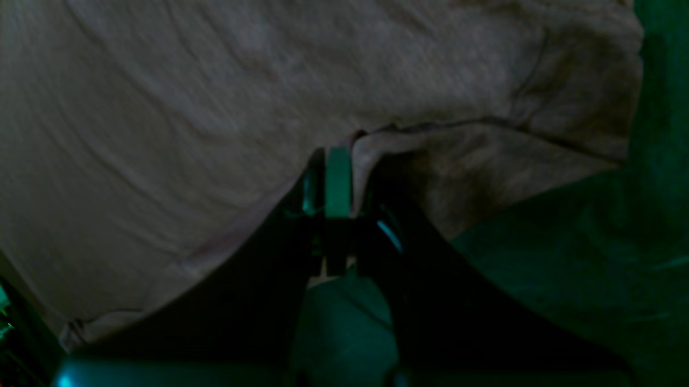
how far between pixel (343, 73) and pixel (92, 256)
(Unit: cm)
32.5 cm.
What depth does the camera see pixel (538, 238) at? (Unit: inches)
5.0 in.
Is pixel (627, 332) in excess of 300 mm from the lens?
No.
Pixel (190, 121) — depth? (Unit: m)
0.175 m.
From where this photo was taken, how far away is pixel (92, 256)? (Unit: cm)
29.5 cm.
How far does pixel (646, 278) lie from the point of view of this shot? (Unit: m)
0.117 m.
